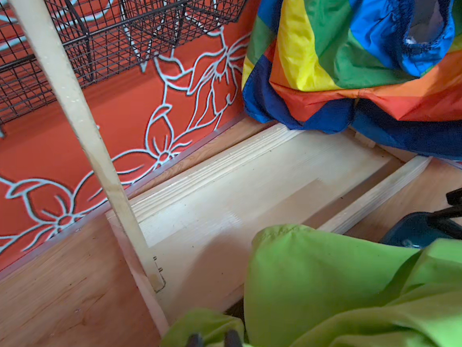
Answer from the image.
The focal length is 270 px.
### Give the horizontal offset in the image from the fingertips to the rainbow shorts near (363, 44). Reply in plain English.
The sideways correction needed to align the end effector with the rainbow shorts near (363, 44) is 0.217 m to the right.

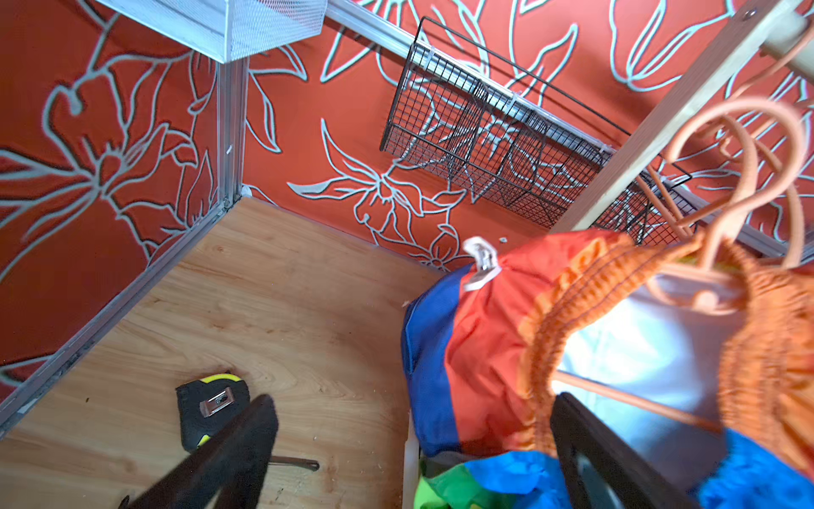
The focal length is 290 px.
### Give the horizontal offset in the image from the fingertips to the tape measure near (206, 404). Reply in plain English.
The sideways correction needed to align the end effector with the tape measure near (206, 404) is 0.240 m to the left.

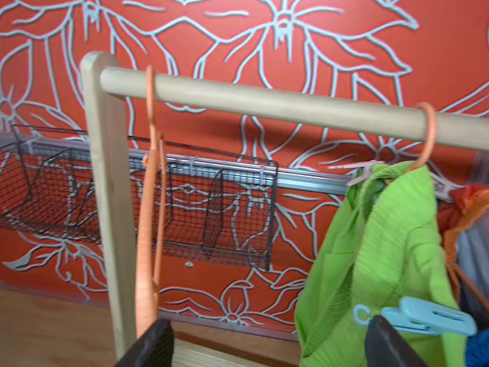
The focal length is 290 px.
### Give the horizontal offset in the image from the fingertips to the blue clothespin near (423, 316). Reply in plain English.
The sideways correction needed to align the end effector with the blue clothespin near (423, 316) is 0.096 m to the right.

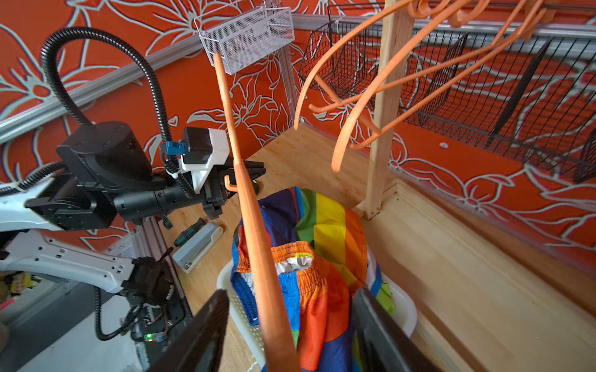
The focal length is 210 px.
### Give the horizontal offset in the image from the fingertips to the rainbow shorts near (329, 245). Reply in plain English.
The sideways correction needed to align the end effector with the rainbow shorts near (329, 245) is 0.075 m to the right.

